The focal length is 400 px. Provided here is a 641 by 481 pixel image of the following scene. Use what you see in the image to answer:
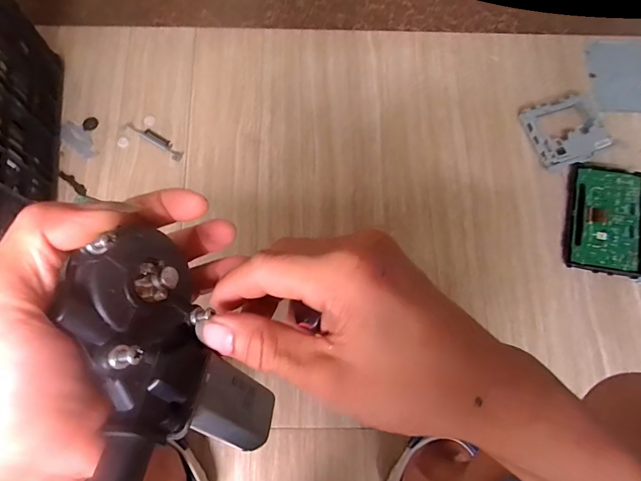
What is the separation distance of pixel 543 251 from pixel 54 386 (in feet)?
2.548

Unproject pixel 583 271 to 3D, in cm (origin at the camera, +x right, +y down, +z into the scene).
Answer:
(45.7, 5.4, 73.2)

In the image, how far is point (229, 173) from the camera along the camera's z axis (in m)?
0.763

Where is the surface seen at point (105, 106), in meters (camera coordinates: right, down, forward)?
(-0.433, -0.269, 0.780)

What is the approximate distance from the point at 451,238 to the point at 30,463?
2.263ft

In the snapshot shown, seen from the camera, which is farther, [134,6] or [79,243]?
[134,6]

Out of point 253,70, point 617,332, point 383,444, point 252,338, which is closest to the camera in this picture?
point 252,338

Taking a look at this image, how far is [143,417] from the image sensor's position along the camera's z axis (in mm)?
168

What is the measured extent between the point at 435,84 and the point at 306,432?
2.322 feet

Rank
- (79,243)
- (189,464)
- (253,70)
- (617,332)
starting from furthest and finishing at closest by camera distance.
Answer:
1. (253,70)
2. (617,332)
3. (189,464)
4. (79,243)

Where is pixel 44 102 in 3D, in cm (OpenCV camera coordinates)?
(-52.2, -26.1, 72.7)

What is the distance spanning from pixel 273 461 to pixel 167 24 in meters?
0.887

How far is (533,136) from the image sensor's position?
2.596ft

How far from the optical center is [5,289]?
140 mm

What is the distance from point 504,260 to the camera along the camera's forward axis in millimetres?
741

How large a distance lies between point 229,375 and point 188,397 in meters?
0.029

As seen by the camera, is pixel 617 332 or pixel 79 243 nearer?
pixel 79 243

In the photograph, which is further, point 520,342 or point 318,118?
point 318,118

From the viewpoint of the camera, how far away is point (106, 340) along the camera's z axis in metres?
0.166

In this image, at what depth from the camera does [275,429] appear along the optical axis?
2.131ft

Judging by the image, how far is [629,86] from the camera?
2.730 ft

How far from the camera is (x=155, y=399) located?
0.574 feet

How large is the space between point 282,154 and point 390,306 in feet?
2.182
